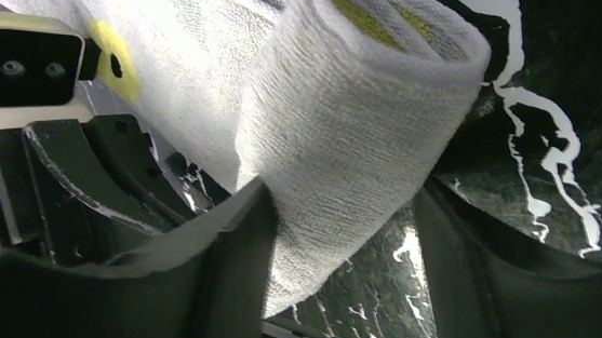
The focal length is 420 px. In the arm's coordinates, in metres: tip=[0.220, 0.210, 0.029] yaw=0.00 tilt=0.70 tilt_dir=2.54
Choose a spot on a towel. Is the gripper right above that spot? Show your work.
Towel: at (286, 64)
Where the gripper would land: (345, 180)
Gap right in the image ≈ -0.001 m
Gap up in the image ≈ 0.050 m
Image right, in the arm's axes = (cos(yaw), sin(yaw)) = (cos(0.00), sin(0.00)) = (1.000, 0.000)
Image up, in the arm's axes = (-sin(yaw), cos(yaw)) = (0.000, 1.000)
Move = gap right × image right + gap up × image up = -0.001 × (1.000, 0.000) + 0.050 × (0.000, 1.000) = (-0.001, 0.050) m
Goal = tip + move = (0.220, 0.210) + (-0.001, 0.050) = (0.219, 0.260) m
Distance to move = √((-0.001)² + 0.050²) = 0.050 m
Lined up (within 0.02 m)? 0.050 ≥ 0.02, so no
